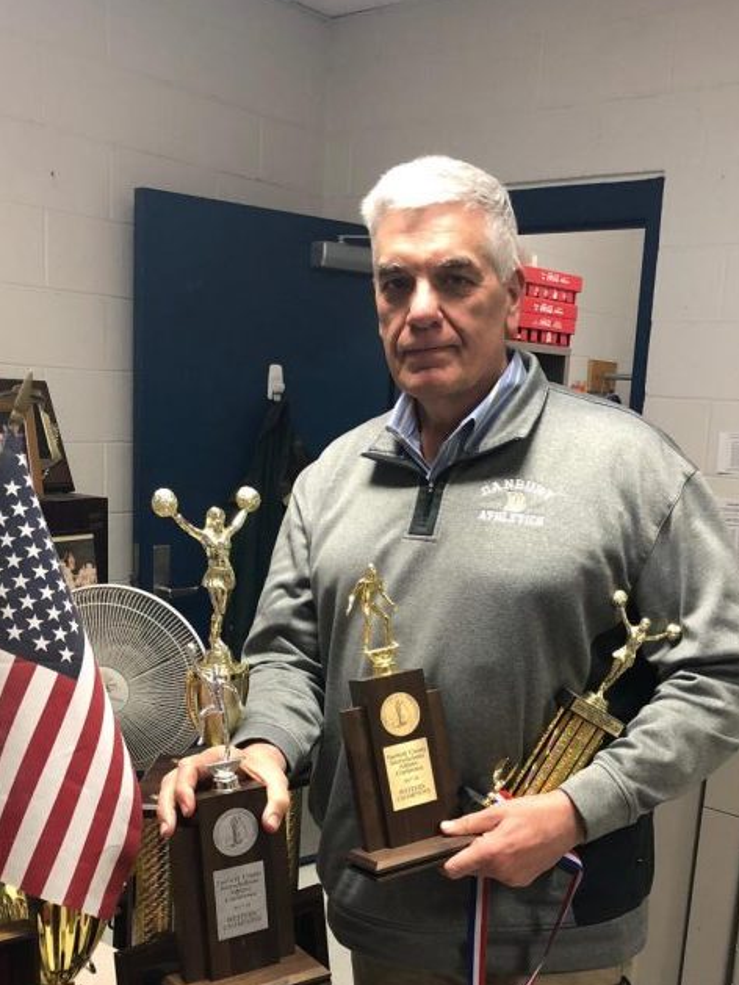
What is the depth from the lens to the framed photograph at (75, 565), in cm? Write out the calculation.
Edge pixels: (73, 535), (81, 588)
Actual size across the view ~ 13.1 cm
Size in pixels = sqrt((81 - 73)**2 + (588 - 535)**2) = 54 px
Focal length ~ 1090 px
Depth = focal length * actual size / size in pixels = 1090 * 13.1 / 54 = 264.4 cm
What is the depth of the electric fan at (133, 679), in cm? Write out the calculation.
Edge pixels: (114, 583), (175, 759)
Actual size across the view ~ 26.0 cm
Size in pixels = sqrt((175 - 114)**2 + (759 - 583)**2) = 186 px
Depth = focal length * actual size / size in pixels = 1090 * 26.0 / 186 = 152.4 cm
